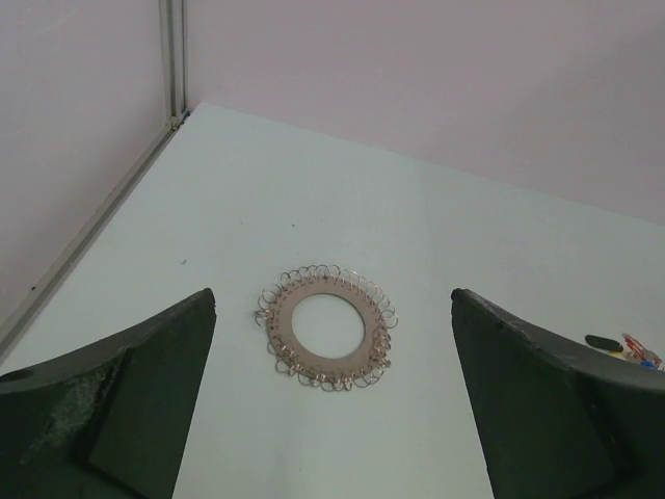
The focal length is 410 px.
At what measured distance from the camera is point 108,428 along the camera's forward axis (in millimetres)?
81

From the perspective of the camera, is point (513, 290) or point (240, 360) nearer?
point (240, 360)

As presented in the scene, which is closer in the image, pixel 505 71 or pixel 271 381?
pixel 271 381

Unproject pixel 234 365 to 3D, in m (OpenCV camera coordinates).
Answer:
(-0.100, 0.111, 0.399)

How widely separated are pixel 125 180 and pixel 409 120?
1.544 feet

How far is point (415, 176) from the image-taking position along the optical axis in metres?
0.72

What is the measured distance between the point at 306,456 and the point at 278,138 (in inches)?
20.14

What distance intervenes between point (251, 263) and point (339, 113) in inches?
14.13

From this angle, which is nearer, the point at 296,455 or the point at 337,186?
the point at 296,455

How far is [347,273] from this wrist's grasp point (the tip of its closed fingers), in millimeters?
371

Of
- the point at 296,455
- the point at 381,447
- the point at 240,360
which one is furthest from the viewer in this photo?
the point at 240,360

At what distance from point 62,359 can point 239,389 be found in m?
0.32

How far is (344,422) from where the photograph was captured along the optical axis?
0.39 meters

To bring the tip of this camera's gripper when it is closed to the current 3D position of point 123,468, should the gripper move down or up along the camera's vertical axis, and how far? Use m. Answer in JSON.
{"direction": "down", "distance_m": 0.029}

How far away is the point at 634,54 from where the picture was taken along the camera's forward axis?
23.93 inches

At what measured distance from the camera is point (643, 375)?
0.08 metres

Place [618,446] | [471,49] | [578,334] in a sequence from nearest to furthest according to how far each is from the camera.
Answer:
[618,446]
[578,334]
[471,49]

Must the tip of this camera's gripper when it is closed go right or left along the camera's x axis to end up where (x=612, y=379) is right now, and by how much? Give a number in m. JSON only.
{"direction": "right", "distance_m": 0.051}

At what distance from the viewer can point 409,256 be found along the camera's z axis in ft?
1.87

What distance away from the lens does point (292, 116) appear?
72.8 cm

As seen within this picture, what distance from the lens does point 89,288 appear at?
0.42 m

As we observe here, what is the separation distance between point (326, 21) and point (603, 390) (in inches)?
26.27

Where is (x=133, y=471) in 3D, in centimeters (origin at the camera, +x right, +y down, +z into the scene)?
(-4.6, 5.0, 9.1)

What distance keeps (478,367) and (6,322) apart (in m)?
0.45

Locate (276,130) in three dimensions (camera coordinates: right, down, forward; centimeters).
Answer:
(-10.4, -21.4, 71.2)

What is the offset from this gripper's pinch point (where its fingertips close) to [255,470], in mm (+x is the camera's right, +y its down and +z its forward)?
(-67, 166, 191)

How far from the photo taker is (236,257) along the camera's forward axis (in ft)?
1.62
